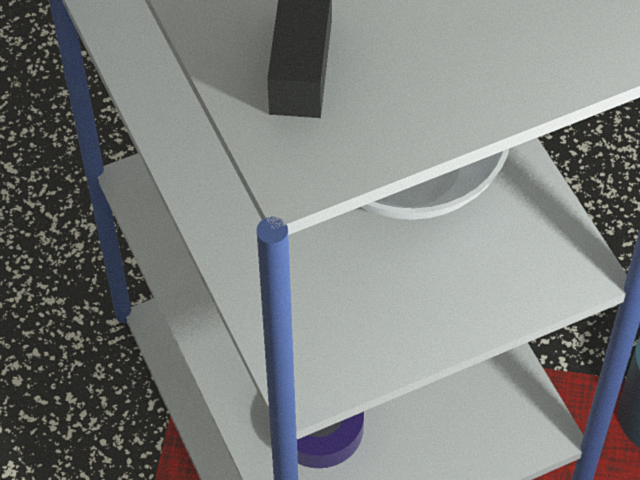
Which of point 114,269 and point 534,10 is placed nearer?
point 534,10

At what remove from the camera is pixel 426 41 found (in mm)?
800

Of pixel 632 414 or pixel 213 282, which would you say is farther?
pixel 632 414

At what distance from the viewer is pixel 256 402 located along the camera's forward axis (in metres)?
1.15

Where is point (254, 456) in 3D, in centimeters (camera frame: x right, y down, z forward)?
(-4.2, 14.0, 113.0)

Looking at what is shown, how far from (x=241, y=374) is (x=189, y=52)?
1.325 ft

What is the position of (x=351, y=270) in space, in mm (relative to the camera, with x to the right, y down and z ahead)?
(17, 17, 970)

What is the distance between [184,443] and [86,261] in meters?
0.19

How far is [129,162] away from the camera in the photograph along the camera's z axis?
125.4cm

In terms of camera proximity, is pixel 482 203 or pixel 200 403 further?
pixel 200 403

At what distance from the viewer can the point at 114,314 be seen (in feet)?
4.70

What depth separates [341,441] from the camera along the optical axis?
3.655 ft

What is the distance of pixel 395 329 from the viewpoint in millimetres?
949

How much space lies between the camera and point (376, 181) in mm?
759

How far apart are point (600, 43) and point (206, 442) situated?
25.47 inches

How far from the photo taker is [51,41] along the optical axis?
62.40 inches

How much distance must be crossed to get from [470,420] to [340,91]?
0.41m
